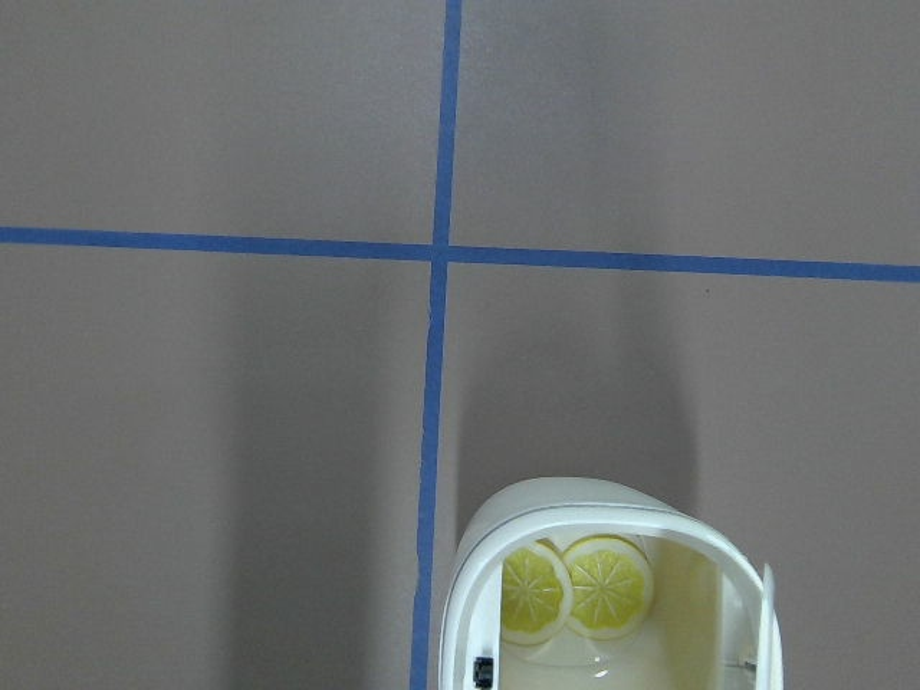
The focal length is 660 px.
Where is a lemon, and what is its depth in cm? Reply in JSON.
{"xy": [608, 571], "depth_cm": 39.0}
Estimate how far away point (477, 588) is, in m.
0.265
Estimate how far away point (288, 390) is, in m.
0.409
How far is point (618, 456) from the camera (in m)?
0.404
